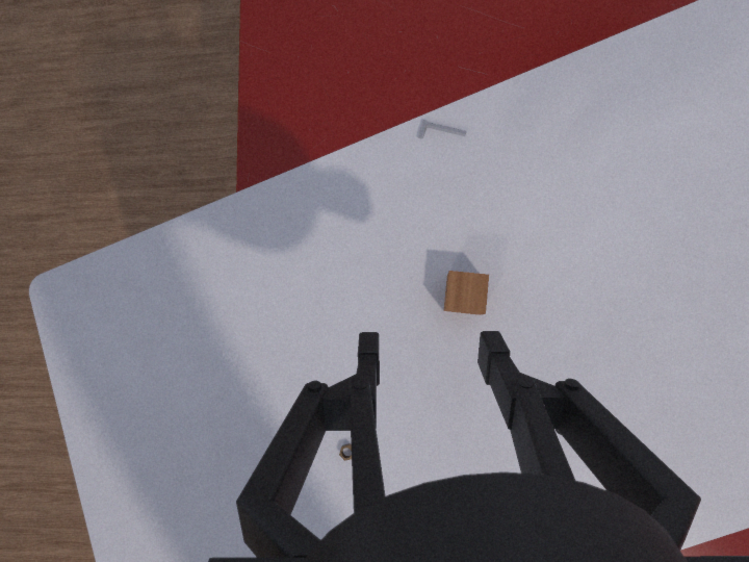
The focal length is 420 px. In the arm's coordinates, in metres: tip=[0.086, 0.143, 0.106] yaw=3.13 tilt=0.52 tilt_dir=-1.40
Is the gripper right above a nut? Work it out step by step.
Nut: pixel (341, 452)
Going straight down, the gripper lands at: (426, 339)
Error right in the image ~ -0.061 m
Error up in the image ~ -0.079 m
Image right, in the arm's axes = (cos(yaw), sin(yaw)) = (cos(3.13), sin(3.13)) = (-1.000, 0.012)
Image up, in the arm's axes = (-sin(yaw), cos(yaw)) = (-0.012, -1.000)
Move = error right * image right + error up * image up = -0.061 * (-1.000, 0.012) + (-0.079) * (-0.012, -1.000) = (0.062, 0.078) m
Target = tip + move = (0.086, 0.143) + (0.062, 0.078) = (0.148, 0.221) m
Length of the move = sqrt(0.062**2 + 0.078**2) = 0.100 m
Lined up (within 0.02 m)? 0.100 >= 0.02, so no
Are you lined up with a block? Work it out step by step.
Block: pixel (466, 292)
Going straight down, the gripper lands at: (426, 339)
Error right in the image ~ 0.027 m
Error up in the image ~ 0.030 m
Image right, in the arm's axes = (cos(yaw), sin(yaw)) = (cos(3.13), sin(3.13)) = (-1.000, 0.012)
Image up, in the arm's axes = (-sin(yaw), cos(yaw)) = (-0.012, -1.000)
Move = error right * image right + error up * image up = 0.027 * (-1.000, 0.012) + 0.030 * (-0.012, -1.000) = (-0.027, -0.030) m
Target = tip + move = (0.086, 0.143) + (-0.027, -0.030) = (0.059, 0.113) m
Length of the move = sqrt((-0.027)**2 + (-0.030)**2) = 0.040 m
Lined up (within 0.02 m)? 0.040 >= 0.02, so no
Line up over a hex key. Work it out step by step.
Hex key: pixel (440, 128)
Going straight down, the gripper lands at: (426, 339)
Error right in the image ~ 0.013 m
Error up in the image ~ 0.157 m
Image right, in the arm's axes = (cos(yaw), sin(yaw)) = (cos(3.13), sin(3.13)) = (-1.000, 0.012)
Image up, in the arm's axes = (-sin(yaw), cos(yaw)) = (-0.012, -1.000)
Move = error right * image right + error up * image up = 0.013 * (-1.000, 0.012) + 0.157 * (-0.012, -1.000) = (-0.015, -0.157) m
Target = tip + move = (0.086, 0.143) + (-0.015, -0.157) = (0.071, -0.014) m
Length of the move = sqrt((-0.015)**2 + (-0.157)**2) = 0.158 m
Lined up already (within 0.02 m)? 0.158 >= 0.02, so no
